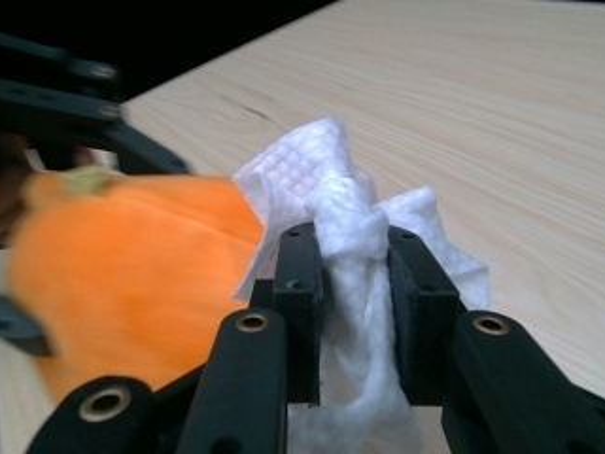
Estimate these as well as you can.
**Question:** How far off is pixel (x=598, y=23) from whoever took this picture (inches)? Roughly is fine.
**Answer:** About 15 inches from the camera.

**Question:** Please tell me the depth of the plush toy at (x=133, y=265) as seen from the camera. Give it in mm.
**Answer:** I'd estimate 105 millimetres.

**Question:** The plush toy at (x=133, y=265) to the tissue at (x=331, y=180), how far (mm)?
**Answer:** Just about 55 millimetres.

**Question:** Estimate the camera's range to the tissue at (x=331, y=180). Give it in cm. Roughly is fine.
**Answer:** Its depth is about 11 centimetres.

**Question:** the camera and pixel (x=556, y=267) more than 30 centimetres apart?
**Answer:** no

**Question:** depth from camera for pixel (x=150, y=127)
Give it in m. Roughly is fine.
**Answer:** About 0.43 metres from the camera.

